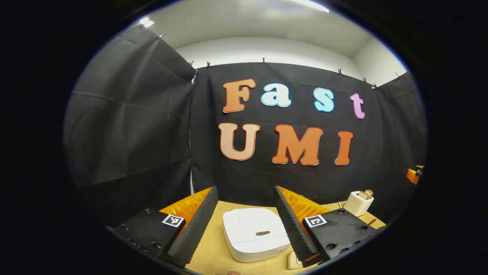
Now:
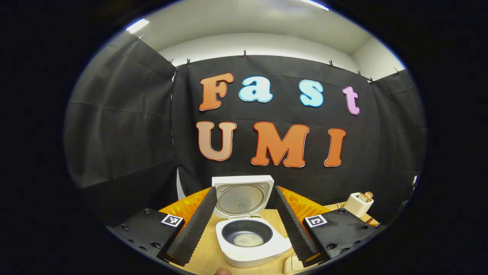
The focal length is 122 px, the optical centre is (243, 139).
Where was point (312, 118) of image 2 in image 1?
[324, 122]
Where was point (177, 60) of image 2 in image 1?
[195, 62]
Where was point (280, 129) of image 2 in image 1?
[298, 131]
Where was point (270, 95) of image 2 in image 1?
[289, 101]
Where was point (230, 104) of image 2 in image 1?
[253, 108]
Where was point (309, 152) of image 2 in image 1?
[322, 152]
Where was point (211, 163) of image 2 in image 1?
[230, 162]
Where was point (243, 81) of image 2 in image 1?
[264, 87]
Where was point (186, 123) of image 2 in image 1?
[207, 124]
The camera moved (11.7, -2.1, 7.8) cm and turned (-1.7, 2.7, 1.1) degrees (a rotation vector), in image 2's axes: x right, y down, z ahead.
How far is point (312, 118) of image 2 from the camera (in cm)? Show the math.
Same point in image 1: (324, 122)
Lens distortion: too large to triangulate
Depth by eye: about 70.9 cm
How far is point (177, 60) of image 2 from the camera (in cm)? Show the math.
Same point in image 1: (195, 62)
Lens distortion: too large to triangulate
Depth by eye: about 85.7 cm
